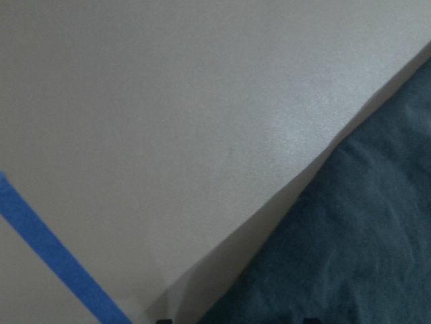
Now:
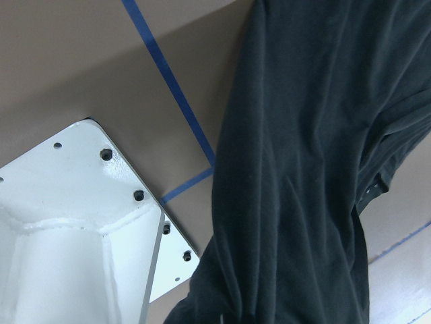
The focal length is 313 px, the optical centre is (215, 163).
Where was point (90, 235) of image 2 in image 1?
out of view
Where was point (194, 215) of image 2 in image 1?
out of view
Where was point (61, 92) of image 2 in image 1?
out of view
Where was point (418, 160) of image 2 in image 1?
out of view
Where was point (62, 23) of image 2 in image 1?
out of view
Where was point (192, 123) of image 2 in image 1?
out of view
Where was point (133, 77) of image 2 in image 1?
out of view
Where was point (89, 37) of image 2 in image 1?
out of view
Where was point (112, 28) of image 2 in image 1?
[26, 309]
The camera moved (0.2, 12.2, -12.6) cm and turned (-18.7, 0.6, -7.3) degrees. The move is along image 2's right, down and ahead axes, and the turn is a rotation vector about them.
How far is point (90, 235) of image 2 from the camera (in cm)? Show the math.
Same point in image 1: out of view, so can't triangulate
Estimated depth ≈ 33.8 cm
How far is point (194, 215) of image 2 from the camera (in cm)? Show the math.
Same point in image 1: out of view, so can't triangulate
Estimated depth ≈ 40.2 cm
